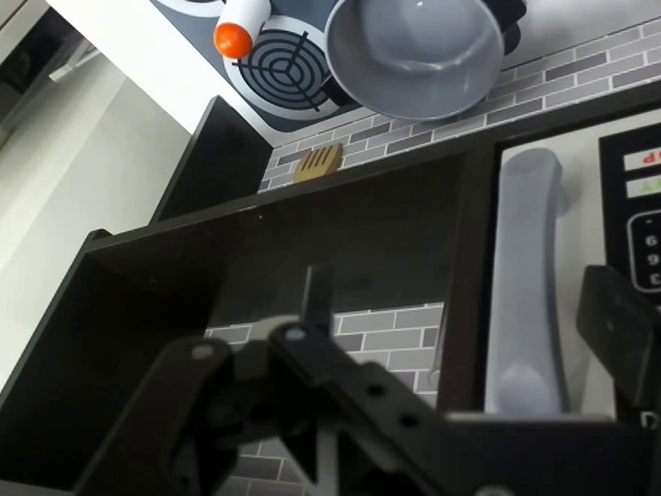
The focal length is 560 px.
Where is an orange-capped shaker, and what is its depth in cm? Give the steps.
Position in the image: (244, 14)
Endpoints: (222, 12), (260, 32)
Apparent size = sqrt((260 - 222)**2 + (32 - 12)**2) = 43 px
True size ~ 3.1 cm
Distance = focal length * true size / apparent size = 560 * 3.1 / 43 = 40.4 cm
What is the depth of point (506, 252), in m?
0.17
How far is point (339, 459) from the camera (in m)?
0.10
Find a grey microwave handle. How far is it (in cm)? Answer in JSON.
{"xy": [523, 366], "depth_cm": 14.6}
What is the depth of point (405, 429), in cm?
8.5
